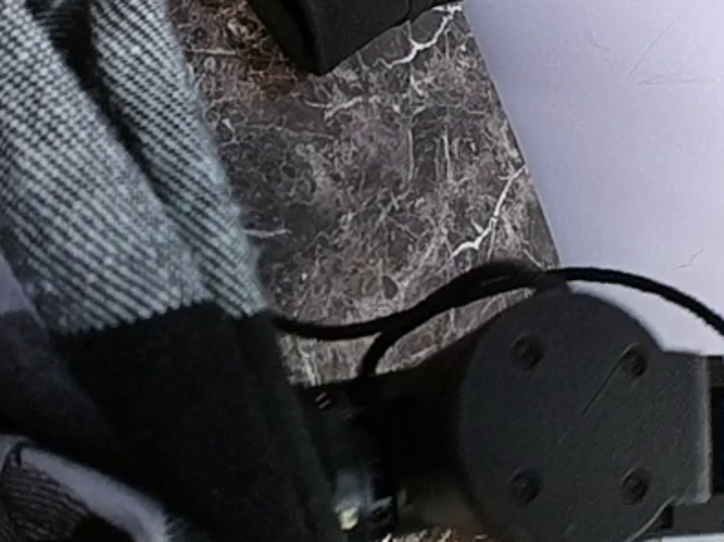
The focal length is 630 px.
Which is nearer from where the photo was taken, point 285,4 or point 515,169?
point 285,4

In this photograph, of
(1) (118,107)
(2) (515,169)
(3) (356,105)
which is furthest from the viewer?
(2) (515,169)

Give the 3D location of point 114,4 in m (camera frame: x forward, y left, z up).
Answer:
(0.061, 0.026, 0.029)

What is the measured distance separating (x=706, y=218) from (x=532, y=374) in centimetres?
61.9

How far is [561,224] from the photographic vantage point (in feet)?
2.40

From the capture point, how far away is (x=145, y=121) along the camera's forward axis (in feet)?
0.21

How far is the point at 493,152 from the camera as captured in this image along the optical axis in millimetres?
577

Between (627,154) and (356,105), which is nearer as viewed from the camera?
(356,105)

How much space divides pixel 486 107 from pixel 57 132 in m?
0.57

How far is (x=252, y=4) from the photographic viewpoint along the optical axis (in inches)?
14.21

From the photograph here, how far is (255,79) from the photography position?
0.35 metres

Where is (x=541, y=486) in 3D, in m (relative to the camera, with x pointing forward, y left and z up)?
(0.121, -0.038, -0.044)

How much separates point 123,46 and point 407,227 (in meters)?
0.39

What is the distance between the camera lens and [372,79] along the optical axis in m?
0.45

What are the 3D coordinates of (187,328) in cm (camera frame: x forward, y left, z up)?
(6.2, 1.8, -0.6)

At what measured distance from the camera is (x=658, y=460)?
0.418 ft

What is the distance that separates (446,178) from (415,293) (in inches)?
4.45

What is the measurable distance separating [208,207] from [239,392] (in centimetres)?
2.0

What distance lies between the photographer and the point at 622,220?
2.269 ft

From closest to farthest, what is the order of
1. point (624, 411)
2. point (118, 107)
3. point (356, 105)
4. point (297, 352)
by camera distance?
point (118, 107)
point (624, 411)
point (297, 352)
point (356, 105)

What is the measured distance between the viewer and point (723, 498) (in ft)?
0.61

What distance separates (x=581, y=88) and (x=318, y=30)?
38.7 cm

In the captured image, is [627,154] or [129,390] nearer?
[129,390]
